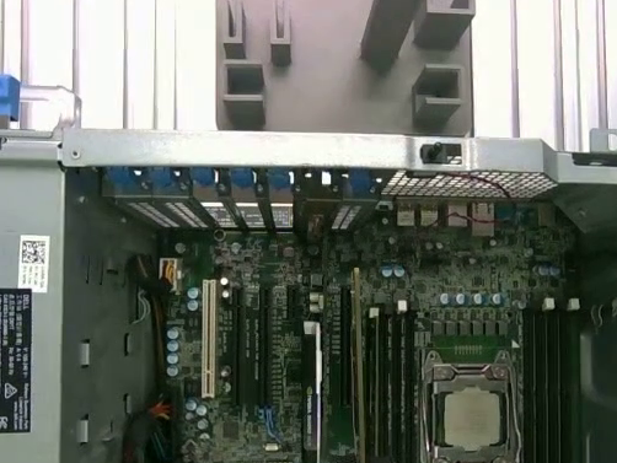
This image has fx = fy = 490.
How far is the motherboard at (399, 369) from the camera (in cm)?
37.7
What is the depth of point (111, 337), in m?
0.280
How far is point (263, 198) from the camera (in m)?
0.269
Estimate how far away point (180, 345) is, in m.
0.361
